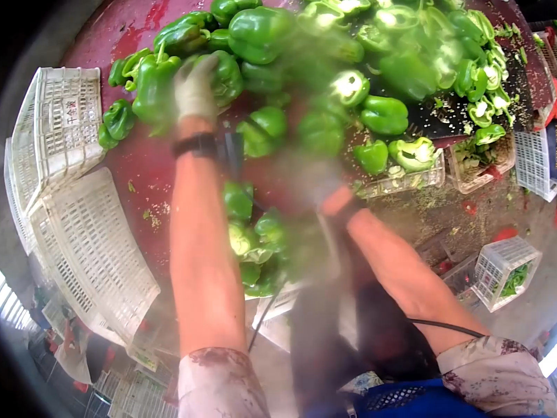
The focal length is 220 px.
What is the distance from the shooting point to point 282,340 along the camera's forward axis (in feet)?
2.44

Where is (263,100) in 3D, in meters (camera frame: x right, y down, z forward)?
(-0.038, -0.230, 0.416)

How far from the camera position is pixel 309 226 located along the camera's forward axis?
1.886 feet

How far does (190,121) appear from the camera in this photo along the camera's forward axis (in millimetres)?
237

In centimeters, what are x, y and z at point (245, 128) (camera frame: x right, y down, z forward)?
(-6.3, -14.5, 36.6)

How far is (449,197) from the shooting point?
2.485 ft

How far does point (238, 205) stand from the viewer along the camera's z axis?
47.9 cm

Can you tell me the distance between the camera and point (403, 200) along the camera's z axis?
0.78 m

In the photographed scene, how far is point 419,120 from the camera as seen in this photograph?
0.37 m

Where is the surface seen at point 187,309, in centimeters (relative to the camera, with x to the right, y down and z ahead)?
(-7.9, 8.2, 15.4)

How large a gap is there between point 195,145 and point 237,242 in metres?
0.31

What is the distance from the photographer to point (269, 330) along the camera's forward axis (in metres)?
0.76

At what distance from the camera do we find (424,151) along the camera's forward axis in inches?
14.31
